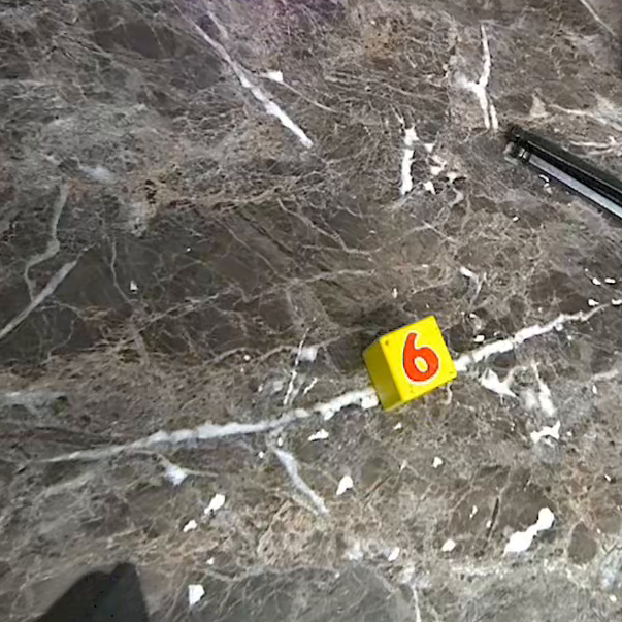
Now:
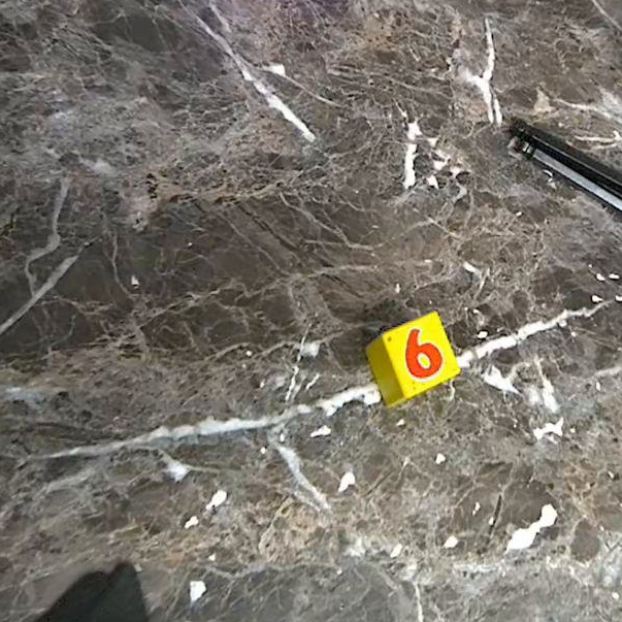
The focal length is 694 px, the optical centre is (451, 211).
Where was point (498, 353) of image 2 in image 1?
[495, 356]
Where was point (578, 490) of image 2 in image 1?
[575, 493]
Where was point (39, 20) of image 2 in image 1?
[39, 27]
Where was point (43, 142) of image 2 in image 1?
[43, 149]
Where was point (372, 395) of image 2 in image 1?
[370, 399]
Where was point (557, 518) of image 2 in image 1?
[554, 521]
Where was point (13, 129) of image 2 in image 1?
[13, 136]
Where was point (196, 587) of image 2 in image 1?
[195, 590]
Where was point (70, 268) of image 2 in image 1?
[69, 274]
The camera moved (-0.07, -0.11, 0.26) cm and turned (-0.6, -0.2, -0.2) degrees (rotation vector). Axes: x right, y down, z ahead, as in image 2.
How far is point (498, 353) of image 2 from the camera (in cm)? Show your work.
Same point in image 1: (495, 356)
Lens distortion: small, but non-square pixels can throw off triangulation
Estimated depth ≈ 34.5 cm
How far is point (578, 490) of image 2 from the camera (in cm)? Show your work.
Same point in image 1: (575, 493)
Lens distortion: small, but non-square pixels can throw off triangulation
Estimated depth ≈ 33.6 cm
